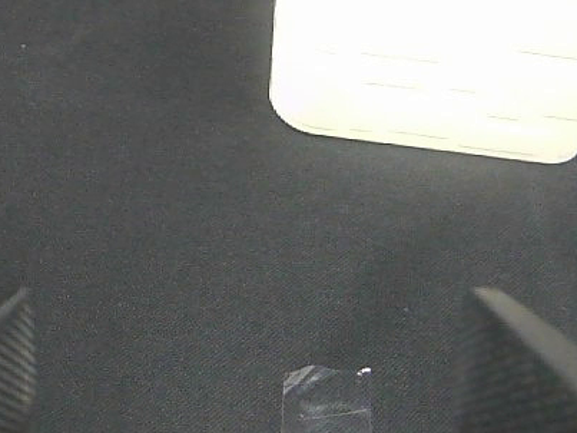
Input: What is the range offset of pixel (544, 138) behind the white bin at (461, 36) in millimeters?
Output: 76mm
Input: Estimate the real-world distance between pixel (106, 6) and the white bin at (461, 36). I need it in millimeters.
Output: 259mm
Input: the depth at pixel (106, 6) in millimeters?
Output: 502mm
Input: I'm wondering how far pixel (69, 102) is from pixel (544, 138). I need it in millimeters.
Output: 302mm
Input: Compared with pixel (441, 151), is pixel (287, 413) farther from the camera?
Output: nope
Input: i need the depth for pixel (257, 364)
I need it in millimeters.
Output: 374mm
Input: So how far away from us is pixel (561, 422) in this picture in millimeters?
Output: 93mm
